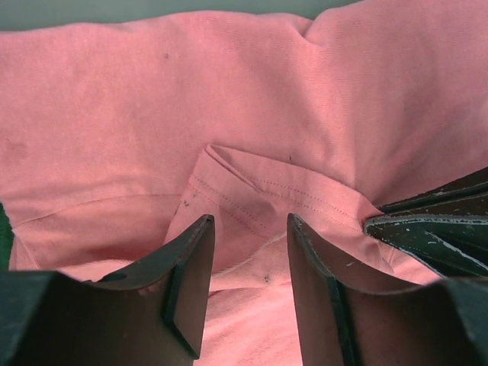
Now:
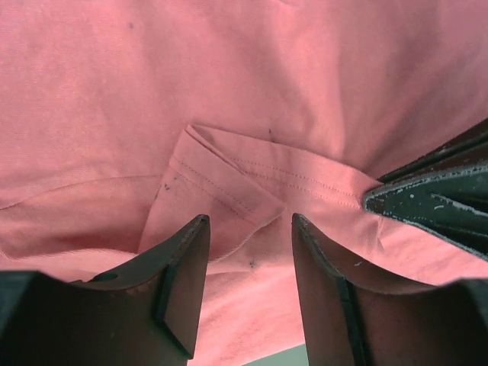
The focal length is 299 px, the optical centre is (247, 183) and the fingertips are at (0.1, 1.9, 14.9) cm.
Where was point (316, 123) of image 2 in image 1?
[335, 153]
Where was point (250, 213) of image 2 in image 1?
[264, 229]
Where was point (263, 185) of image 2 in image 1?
[277, 203]
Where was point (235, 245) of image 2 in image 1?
[247, 257]
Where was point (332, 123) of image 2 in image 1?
[350, 154]
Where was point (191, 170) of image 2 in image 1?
[209, 188]
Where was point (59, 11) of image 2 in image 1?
[103, 41]
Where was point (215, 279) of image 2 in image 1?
[231, 296]
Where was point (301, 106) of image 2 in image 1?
[321, 136]
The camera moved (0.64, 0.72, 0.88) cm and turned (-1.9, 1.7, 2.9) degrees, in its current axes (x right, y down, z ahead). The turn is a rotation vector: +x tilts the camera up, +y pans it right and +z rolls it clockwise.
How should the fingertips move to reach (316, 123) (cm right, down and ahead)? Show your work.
In image 1: (335, 153)
Lens distortion: small
Corrected for the turn = (335, 153) rotated by (1.9, -1.7, -2.9) degrees = (324, 139)
Parallax in y = 139 - 123 = 16 px
Pixels from centre = 139 - 183 = -44 px
Depth = (focal length * move down - pixels from centre * move ahead) / parallax = (299 * 0.72 - (-44) * 0.88) / 16 = (215.28 - (-38.72)) / 16 = 254 / 16 = 15.9 cm
Right of the camera = (x - centre x) * depth / focal length = (316 - 247) * 15.9 / 299 = 3.7 cm
Down from the camera = (y - centre y) * depth / focal length = (123 - 183) * 15.9 / 299 = -3.2 cm
From the fingertips = (right, down, depth) - fingertips = (3.7, -3.2, 15.9) - (0.1, 1.9, 14.9) = (3.6, -5.1, 1.0) cm
Is that point where the fingertips would close? no
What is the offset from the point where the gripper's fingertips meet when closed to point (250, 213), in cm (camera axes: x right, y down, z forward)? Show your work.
In image 1: (264, 229)
Lens distortion: small
Corrected for the turn = (264, 229) rotated by (1.9, -1.7, -2.9) degrees = (257, 218)
Parallax in x = 257 - 250 = 7 px, too small to triangulate
Estimated depth: about 16.6 cm
Right of the camera = (x - centre x) * depth / focal length = (250 - 247) * 16.6 / 299 = 0.2 cm
Down from the camera = (y - centre y) * depth / focal length = (213 - 183) * 16.6 / 299 = 1.7 cm
From the fingertips = (right, down, depth) - fingertips = (0.2, 1.7, 16.6) - (0.1, 1.9, 14.9) = (0.1, -0.2, 1.7) cm
Is that point where the fingertips would close? maybe
